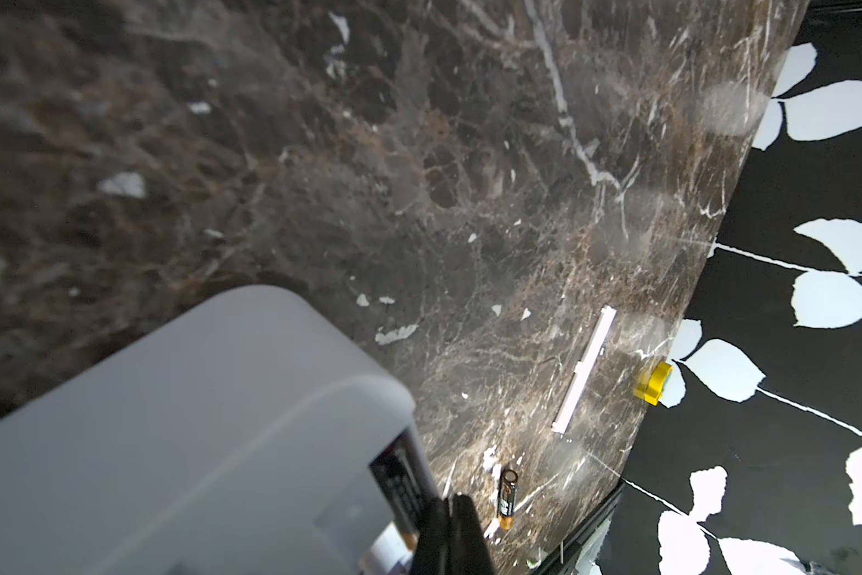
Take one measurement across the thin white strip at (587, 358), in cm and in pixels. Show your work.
Real size ≈ 9.7 cm
Opposite edges: (555, 432), (610, 307)
Apparent size = sqrt((610 - 555)^2 + (432 - 307)^2) = 137 px
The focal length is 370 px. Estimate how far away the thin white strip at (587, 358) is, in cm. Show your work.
Depth = focal length * real size / apparent size = 370 * 9.7 / 137 = 26.2 cm
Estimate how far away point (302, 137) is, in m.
0.085
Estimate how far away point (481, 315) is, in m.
0.161
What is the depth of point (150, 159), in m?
0.067
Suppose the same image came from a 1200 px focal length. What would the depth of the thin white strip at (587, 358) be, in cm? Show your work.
Depth = focal length * real size / apparent size = 1200 * 9.7 / 137 = 85.0 cm
